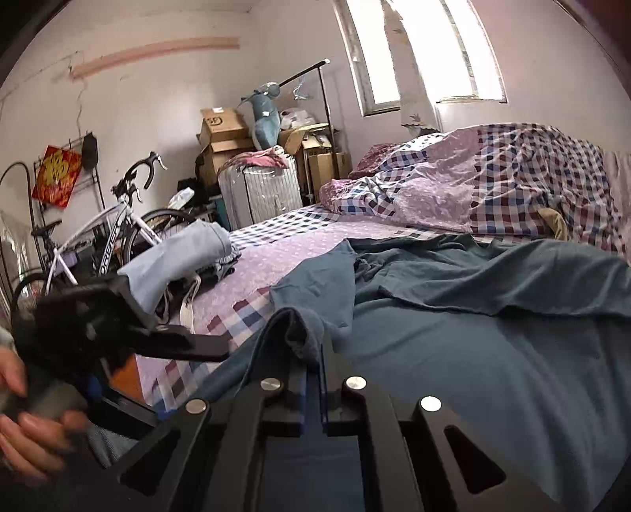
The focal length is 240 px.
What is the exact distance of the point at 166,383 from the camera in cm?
26.4

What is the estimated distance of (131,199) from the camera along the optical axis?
1222 mm

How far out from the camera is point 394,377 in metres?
0.184

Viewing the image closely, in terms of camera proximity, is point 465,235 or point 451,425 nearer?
point 451,425

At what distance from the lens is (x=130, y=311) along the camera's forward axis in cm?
9.9

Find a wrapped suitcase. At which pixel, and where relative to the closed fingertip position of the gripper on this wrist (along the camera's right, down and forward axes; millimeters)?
(260, 193), offset (-284, -480, 1142)

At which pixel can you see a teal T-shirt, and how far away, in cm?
[473,354], 18.0 cm

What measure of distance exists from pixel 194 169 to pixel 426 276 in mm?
1931

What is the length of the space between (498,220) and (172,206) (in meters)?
1.669

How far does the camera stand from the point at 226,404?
0.226 feet

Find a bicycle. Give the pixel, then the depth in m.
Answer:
(118, 220), 1.013 m

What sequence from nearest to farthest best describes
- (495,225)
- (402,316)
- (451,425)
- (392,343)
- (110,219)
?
(451,425), (392,343), (402,316), (495,225), (110,219)

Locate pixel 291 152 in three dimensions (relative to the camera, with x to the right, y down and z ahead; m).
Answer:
(-0.125, -0.756, 1.372)

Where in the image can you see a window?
(417,51)

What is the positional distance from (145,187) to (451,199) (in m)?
1.351

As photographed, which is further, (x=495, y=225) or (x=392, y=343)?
(x=495, y=225)

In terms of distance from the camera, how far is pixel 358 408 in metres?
0.069

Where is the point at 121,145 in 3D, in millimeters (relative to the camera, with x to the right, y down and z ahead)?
(-1498, -1013, 1265)

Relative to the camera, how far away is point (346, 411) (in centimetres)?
6.8

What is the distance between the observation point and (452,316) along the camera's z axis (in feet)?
0.823

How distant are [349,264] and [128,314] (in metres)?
0.314
